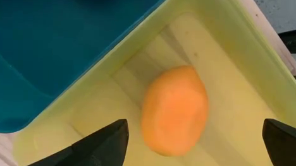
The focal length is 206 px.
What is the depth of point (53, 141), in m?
0.20
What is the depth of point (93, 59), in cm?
19.5
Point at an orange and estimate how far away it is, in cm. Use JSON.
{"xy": [174, 110], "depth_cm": 15.0}
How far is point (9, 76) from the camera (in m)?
0.18
